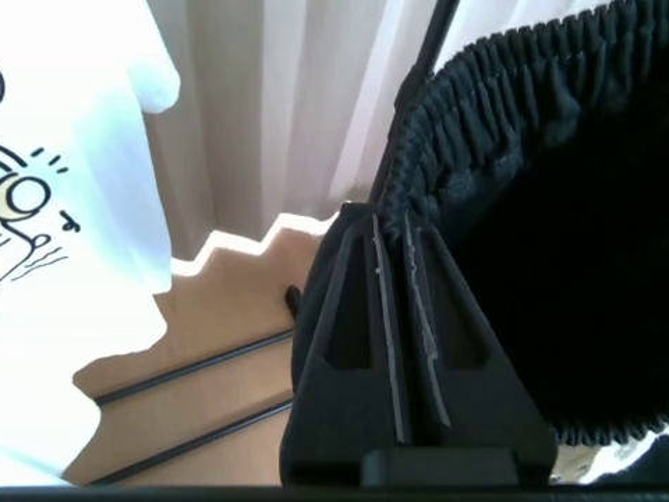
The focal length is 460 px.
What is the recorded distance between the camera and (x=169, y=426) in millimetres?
991

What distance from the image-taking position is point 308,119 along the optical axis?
3.356 ft

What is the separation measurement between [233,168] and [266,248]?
1.073 ft

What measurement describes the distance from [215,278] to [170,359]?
0.245 m

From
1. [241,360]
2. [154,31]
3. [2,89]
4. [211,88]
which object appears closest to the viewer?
[2,89]

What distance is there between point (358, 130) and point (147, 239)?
0.622 m

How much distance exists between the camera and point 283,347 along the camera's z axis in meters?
1.147

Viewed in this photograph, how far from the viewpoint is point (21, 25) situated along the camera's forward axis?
36.7cm

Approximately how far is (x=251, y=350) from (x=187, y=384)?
16.4 cm

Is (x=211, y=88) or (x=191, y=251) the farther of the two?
(x=191, y=251)

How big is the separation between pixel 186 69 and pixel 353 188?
1.973ft

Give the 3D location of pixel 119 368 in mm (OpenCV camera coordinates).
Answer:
(-490, 270, 1048)

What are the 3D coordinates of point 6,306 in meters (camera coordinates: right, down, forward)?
(-0.349, 0.059, 0.493)

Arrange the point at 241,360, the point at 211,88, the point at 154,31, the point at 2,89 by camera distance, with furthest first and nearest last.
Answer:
the point at 241,360, the point at 211,88, the point at 154,31, the point at 2,89

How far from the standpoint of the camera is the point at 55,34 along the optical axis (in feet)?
1.305

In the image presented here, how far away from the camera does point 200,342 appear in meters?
1.119

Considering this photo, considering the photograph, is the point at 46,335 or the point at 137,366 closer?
the point at 46,335

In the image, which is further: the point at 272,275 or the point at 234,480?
the point at 272,275

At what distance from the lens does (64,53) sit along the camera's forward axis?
0.413 m

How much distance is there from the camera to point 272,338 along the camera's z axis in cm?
115.1

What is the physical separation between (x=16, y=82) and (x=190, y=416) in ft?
2.657

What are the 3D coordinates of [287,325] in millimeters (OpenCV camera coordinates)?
(-119, 196, 1184)

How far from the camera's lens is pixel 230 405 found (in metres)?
1.037
